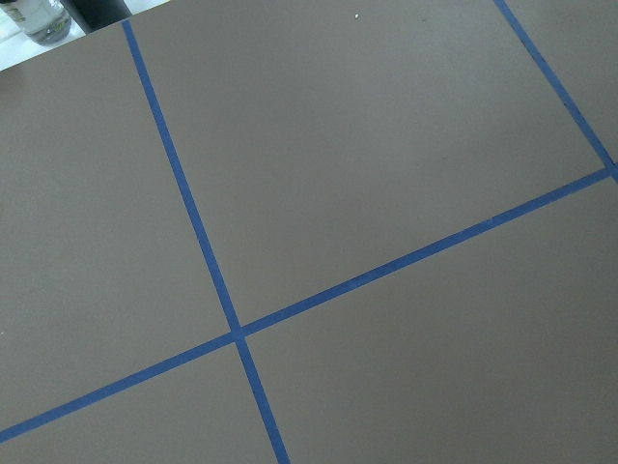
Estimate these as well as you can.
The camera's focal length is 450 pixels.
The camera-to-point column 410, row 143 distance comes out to forty-six centimetres.
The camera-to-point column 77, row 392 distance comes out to forty-two centimetres.
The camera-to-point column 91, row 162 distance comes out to forty-nine centimetres.
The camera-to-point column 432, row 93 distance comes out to forty-eight centimetres.
